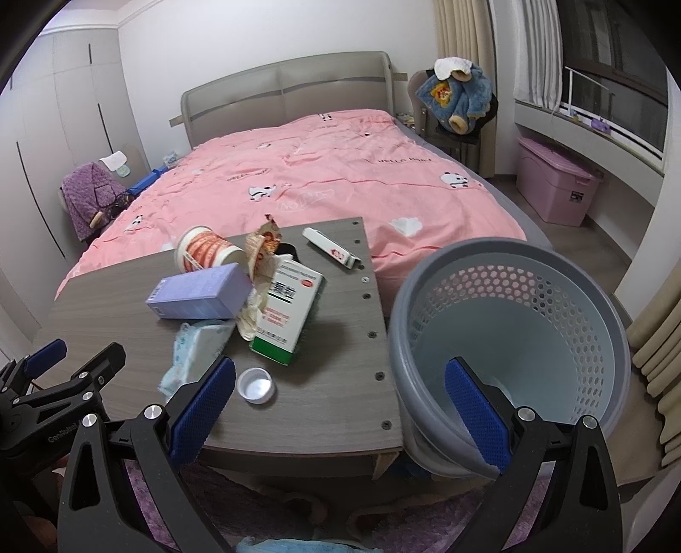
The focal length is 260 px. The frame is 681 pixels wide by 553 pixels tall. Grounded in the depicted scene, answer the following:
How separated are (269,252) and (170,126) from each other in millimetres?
2713

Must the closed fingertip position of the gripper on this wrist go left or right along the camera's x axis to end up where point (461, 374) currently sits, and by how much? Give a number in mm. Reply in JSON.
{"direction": "right", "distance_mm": 47}

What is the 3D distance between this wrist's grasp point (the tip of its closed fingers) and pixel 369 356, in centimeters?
9.7

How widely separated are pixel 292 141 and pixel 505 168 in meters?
1.791

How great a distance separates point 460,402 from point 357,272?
217 millimetres

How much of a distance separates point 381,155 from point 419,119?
0.864 meters

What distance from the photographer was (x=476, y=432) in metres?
0.074

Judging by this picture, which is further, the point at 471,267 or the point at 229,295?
the point at 471,267

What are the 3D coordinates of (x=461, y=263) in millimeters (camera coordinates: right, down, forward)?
(141, -25, 283)

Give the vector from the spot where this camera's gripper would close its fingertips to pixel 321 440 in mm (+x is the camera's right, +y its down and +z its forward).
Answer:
(-16, 80, 41)

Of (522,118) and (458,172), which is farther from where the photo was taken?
(522,118)

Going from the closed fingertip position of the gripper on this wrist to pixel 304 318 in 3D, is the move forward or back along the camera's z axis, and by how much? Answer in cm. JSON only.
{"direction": "forward", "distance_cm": 7.0}

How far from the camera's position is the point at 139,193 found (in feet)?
4.497

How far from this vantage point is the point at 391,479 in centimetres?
55.2

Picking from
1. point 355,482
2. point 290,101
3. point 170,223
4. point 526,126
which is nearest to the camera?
point 355,482

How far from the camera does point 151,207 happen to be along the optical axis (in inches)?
31.86

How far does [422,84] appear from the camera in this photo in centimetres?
115.5

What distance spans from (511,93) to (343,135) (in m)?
1.544

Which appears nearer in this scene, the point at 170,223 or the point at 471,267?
the point at 471,267

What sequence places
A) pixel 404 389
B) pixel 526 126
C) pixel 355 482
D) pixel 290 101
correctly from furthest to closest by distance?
pixel 290 101 > pixel 526 126 > pixel 355 482 > pixel 404 389

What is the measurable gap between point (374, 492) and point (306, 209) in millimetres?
735

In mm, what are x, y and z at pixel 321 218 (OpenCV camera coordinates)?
(-41, -136, 525)

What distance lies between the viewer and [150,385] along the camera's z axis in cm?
21.0

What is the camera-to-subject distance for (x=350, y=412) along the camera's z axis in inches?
7.28

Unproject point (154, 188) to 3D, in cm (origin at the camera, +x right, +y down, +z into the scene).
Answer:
(-100.9, -52.2, 108.3)

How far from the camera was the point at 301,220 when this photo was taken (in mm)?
531

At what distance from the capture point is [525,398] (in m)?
0.302
